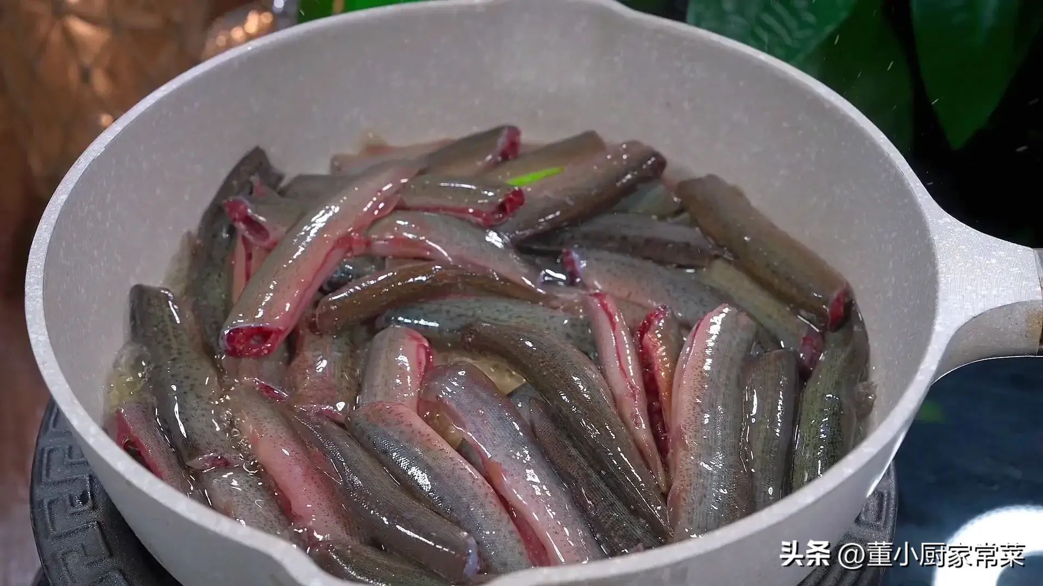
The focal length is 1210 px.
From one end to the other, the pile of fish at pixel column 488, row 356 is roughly 212mm.
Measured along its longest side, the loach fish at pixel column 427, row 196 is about 76mm.
